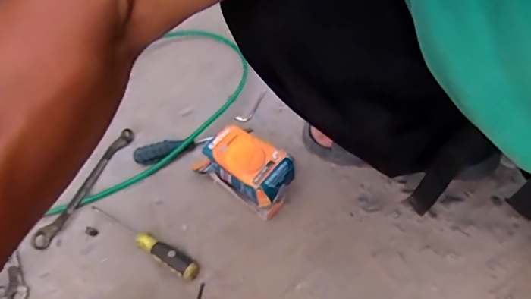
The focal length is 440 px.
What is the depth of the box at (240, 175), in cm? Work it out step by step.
Opposite edges: (204, 144), (284, 199)
Real span across the view ≈ 14.4 cm
Span in the image = √((284 - 204)² + (199 - 144)²) = 97 px
Distance = focal length × real span / span in the image = 440 × 14.4 / 97 = 65.3 cm
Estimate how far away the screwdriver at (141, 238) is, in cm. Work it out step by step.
Opposite edges: (93, 206), (195, 278)
Real span across the view ≈ 18.2 cm
Span in the image = √((195 - 93)² + (278 - 206)²) = 125 px
Distance = focal length × real span / span in the image = 440 × 18.2 / 125 = 64.1 cm
